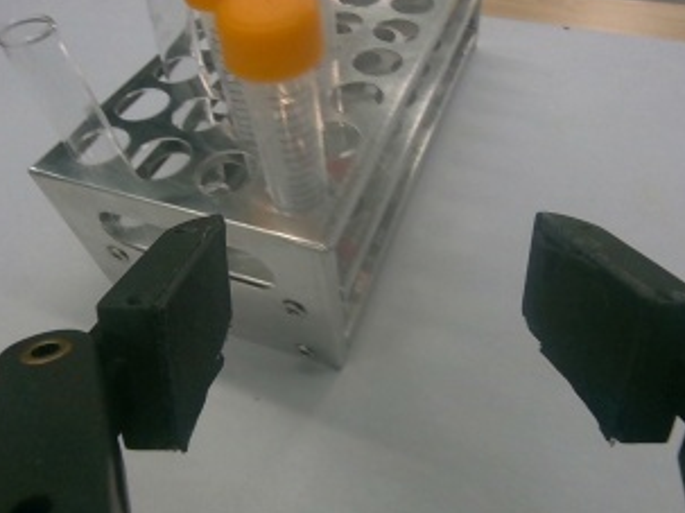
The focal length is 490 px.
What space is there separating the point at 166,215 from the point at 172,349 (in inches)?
3.20

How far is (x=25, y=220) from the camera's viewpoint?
242 mm

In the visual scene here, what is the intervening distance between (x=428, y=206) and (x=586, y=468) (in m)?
0.125

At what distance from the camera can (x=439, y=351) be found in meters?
0.187

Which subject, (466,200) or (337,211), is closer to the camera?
(337,211)

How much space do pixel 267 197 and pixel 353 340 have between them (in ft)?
0.249

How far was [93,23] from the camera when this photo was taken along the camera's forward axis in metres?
0.368

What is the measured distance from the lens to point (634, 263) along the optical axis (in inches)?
3.11

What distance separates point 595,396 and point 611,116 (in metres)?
0.239

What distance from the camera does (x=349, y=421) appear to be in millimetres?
172

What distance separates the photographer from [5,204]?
0.250 meters

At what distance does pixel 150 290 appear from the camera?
72mm

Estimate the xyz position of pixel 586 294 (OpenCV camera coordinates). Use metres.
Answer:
(0.041, 0.006, 0.082)

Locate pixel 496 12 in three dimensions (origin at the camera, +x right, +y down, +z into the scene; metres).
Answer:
(0.122, -0.193, 0.386)

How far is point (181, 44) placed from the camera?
17.4cm

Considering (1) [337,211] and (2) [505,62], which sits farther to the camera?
(2) [505,62]

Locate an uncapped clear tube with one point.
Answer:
[57,75]
